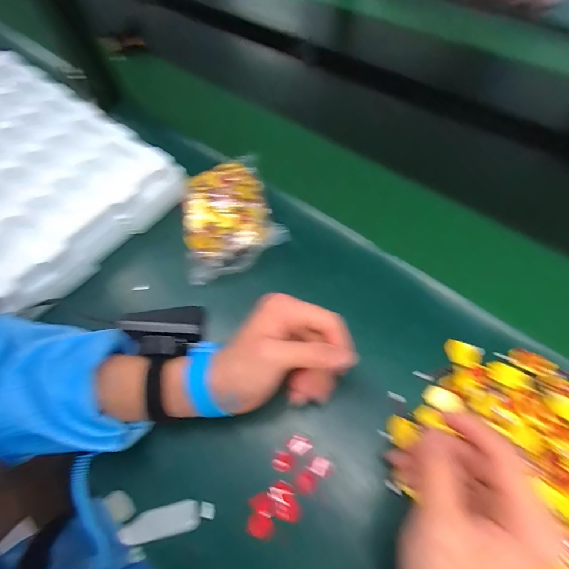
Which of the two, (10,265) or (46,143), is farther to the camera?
(46,143)

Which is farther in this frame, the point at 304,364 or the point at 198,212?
the point at 198,212

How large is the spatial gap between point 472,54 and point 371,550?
3.091ft

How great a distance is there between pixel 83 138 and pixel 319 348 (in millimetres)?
449

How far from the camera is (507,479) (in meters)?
0.192

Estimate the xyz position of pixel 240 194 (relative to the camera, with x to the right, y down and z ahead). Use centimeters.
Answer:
(-5.4, -11.0, 41.0)

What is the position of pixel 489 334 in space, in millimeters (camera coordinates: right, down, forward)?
(200, 49, 328)

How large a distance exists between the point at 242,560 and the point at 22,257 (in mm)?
387

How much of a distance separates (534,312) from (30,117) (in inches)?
31.97

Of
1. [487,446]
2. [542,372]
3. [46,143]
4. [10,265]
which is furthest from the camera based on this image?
[46,143]

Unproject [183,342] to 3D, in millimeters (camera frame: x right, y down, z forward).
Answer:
(-86, 49, 284)

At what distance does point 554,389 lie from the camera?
299 millimetres

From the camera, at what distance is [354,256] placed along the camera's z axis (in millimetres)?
387

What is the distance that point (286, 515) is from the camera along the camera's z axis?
27.4 cm

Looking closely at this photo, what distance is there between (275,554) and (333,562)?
4.7 cm

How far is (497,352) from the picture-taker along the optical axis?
12.70 inches

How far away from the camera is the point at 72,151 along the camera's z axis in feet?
1.491

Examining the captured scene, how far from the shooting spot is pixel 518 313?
0.518m

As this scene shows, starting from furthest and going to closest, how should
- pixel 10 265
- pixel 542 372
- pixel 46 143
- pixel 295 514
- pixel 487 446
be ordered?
pixel 46 143, pixel 10 265, pixel 542 372, pixel 295 514, pixel 487 446

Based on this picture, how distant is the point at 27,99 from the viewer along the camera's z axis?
510 millimetres

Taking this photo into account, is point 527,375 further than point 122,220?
No

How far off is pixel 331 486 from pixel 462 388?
146mm

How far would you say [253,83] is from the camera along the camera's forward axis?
1356 millimetres
